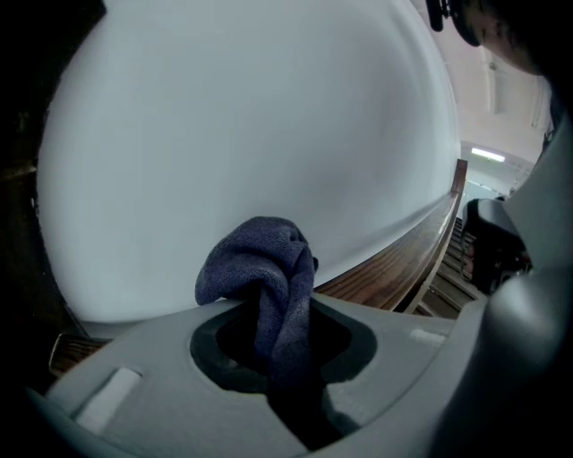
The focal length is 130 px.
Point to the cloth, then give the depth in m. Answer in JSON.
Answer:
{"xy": [263, 268], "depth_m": 0.087}

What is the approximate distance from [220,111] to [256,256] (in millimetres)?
110

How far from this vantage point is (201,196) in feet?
0.302

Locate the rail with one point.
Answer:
[402,259]

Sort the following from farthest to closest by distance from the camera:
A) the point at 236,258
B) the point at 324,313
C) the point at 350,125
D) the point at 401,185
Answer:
the point at 401,185
the point at 350,125
the point at 236,258
the point at 324,313

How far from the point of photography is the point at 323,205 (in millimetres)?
144

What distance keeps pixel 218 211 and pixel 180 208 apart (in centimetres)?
3.0

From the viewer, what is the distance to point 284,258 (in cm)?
9.5

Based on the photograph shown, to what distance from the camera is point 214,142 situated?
0.265ft

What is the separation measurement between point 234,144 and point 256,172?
1.07 inches

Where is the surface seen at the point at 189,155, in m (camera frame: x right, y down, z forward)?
(-0.069, -0.052, 0.077)

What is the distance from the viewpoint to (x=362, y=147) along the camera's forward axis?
0.134 m

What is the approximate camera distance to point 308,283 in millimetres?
92

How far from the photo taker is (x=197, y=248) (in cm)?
10.6

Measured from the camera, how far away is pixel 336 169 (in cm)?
13.2

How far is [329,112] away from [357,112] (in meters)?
0.044

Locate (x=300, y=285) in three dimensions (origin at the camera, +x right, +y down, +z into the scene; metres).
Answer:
(0.009, 0.041, 0.089)

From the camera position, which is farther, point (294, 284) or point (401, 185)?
point (401, 185)

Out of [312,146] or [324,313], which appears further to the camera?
[312,146]
